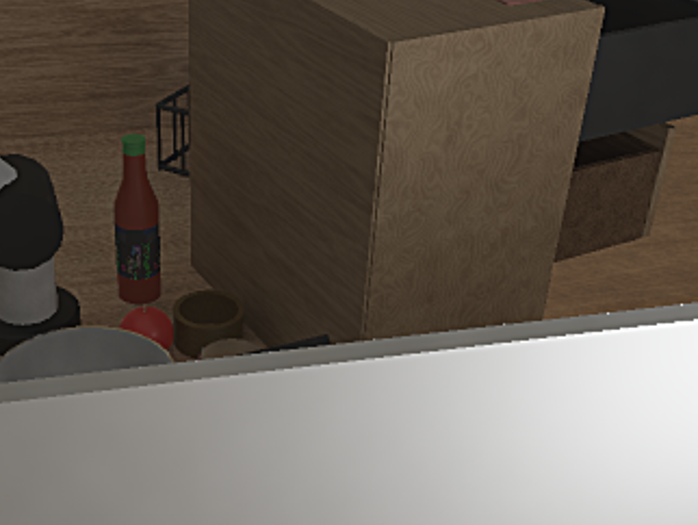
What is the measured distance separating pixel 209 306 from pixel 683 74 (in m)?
0.633

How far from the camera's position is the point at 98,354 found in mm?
1213

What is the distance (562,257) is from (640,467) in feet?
1.694

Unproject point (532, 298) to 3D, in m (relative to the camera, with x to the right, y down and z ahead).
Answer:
(0.212, 0.043, 1.291)

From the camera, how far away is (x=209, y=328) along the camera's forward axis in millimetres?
1330

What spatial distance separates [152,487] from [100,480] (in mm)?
35

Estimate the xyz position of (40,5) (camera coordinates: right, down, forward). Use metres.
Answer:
(-0.519, -0.432, 1.796)

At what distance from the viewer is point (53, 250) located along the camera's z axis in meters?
1.275

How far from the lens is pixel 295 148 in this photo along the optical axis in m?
1.205

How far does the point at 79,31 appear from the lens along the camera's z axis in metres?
1.838

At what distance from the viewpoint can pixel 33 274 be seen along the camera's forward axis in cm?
130.1

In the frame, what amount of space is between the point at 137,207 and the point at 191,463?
0.748 meters

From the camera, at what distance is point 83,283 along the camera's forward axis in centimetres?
149.2

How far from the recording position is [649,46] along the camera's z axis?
1.215 meters
